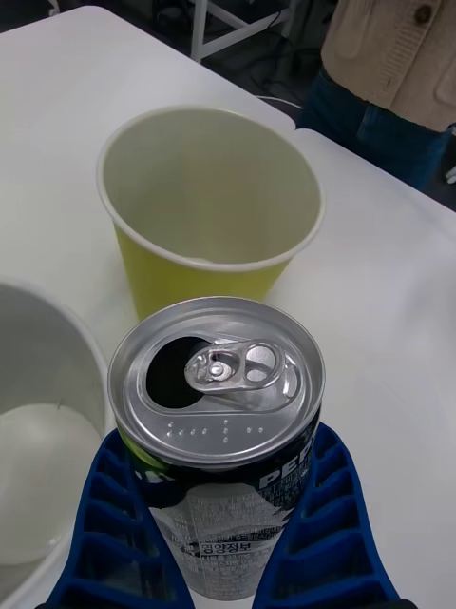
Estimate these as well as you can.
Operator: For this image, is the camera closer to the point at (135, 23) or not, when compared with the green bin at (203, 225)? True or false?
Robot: False.
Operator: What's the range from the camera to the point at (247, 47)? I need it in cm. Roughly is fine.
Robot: 243 centimetres from the camera.
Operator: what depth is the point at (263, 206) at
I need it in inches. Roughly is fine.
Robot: The depth is 17 inches.
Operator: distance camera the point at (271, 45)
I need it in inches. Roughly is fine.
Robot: 98 inches, roughly.
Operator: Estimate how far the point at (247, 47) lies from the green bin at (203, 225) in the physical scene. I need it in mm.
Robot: 2500 millimetres
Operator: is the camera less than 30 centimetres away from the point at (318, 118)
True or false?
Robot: False.
